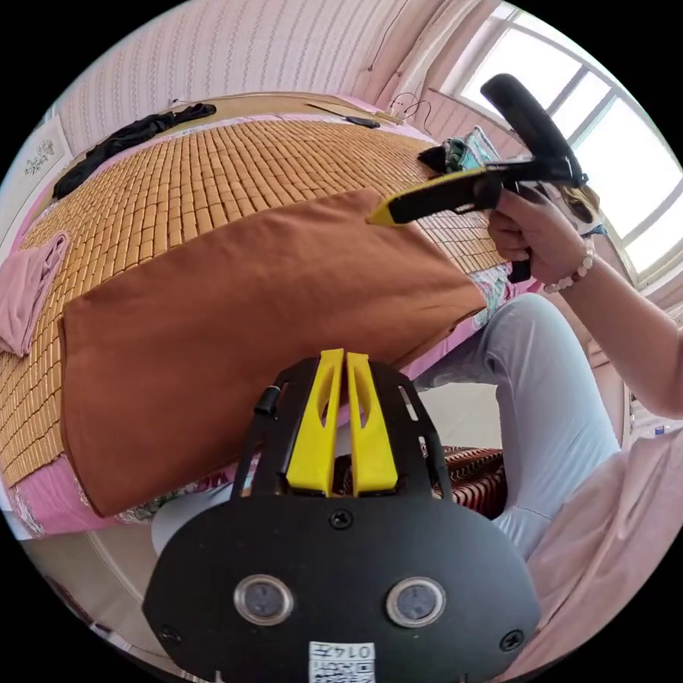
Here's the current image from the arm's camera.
Could you estimate how far point (277, 317) is from the camera, in inches? Answer: I'd estimate 8.5 inches.
What is the distance between the camera and point (491, 381), in inches? Answer: 17.6 inches from the camera.
Could you estimate how far point (510, 465) is from the camera, in inches? Answer: It's 9.8 inches away.
Report the point-to-point distance between point (277, 317) and point (510, 465). (in inches) Answer: They're about 16.2 inches apart.
What's the as-the-crow-flies distance from point (250, 259) to point (231, 188), in inches? Answer: Looks like 10.1 inches.
